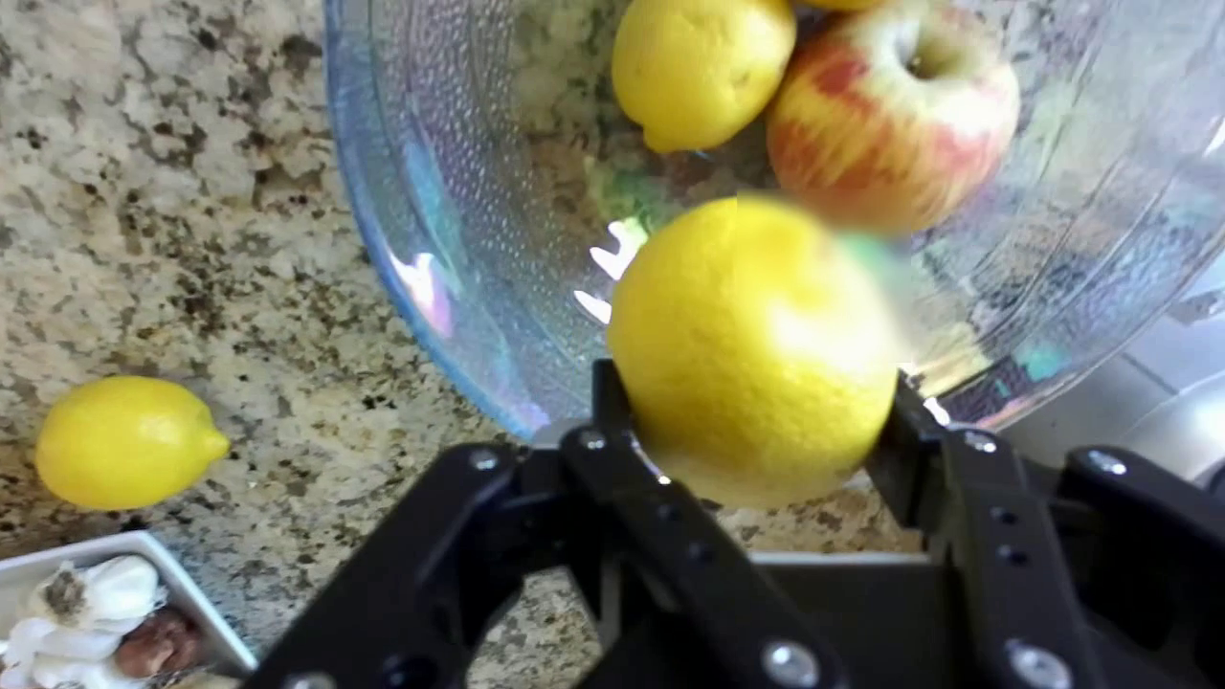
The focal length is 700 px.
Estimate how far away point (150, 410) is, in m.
0.29
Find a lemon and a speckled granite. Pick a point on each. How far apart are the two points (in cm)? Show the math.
Lemon: pixel (129, 438), depth ≈ 28.8 cm
Speckled granite: pixel (189, 276), depth ≈ 30.3 cm
Gap in the image plane ≈ 7.0 cm
Depth gap = 30.3 − 28.8 = 1.5 cm
Distance = √(gap in the image plane² + depth gap²) = √(7.0² + 1.5²) = 7.2 cm
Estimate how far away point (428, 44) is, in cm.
20.3
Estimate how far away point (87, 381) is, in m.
0.32
